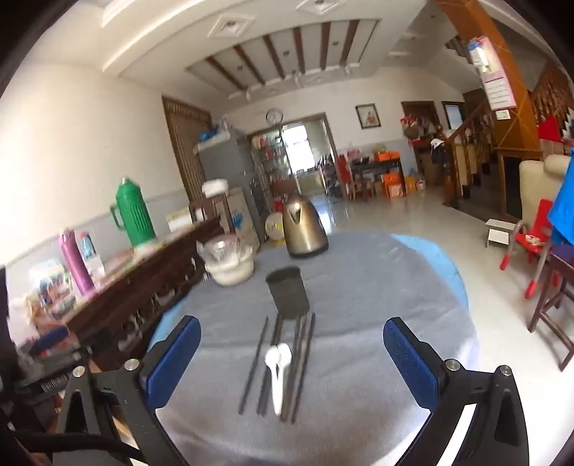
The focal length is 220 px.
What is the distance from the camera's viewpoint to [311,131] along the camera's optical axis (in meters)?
4.194

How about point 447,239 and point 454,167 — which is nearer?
point 447,239

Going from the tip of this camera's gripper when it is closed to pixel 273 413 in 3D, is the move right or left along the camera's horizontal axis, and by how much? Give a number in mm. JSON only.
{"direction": "left", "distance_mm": 26}

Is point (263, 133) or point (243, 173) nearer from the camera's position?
point (243, 173)

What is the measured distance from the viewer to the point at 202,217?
5.950 ft

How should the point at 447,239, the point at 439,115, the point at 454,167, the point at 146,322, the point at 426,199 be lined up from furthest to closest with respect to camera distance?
the point at 439,115
the point at 426,199
the point at 454,167
the point at 447,239
the point at 146,322

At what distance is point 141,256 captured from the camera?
682 mm

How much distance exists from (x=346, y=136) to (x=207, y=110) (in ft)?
9.299

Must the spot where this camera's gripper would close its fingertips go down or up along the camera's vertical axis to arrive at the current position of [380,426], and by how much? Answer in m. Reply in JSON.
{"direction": "down", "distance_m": 0.187}

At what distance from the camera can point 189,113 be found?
105.70 inches

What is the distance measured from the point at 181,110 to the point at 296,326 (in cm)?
341.4

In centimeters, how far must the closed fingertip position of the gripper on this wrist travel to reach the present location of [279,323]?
36.6

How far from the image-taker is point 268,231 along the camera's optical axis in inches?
111.98

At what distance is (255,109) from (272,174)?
1537 millimetres

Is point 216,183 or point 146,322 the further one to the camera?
point 216,183

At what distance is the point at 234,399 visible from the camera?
304 mm

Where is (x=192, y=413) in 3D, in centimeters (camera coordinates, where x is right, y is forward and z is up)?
(-17.0, 28.0, -27.9)

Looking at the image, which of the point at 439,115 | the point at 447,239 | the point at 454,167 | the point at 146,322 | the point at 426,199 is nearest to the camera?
the point at 146,322

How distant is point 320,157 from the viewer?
4453 mm

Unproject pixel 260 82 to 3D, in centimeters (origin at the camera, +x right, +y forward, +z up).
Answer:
(-51.8, 303.5, 304.6)

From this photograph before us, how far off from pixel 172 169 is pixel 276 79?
259.4cm

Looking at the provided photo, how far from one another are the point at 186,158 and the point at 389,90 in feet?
13.994

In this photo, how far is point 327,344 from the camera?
0.381m

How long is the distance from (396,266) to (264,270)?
45.3cm

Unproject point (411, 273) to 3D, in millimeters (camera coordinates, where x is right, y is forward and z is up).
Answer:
(299, 487, -49)

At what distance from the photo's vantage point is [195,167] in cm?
275.8

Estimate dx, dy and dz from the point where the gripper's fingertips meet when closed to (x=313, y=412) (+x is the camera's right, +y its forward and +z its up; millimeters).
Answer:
(33, 125, -191)
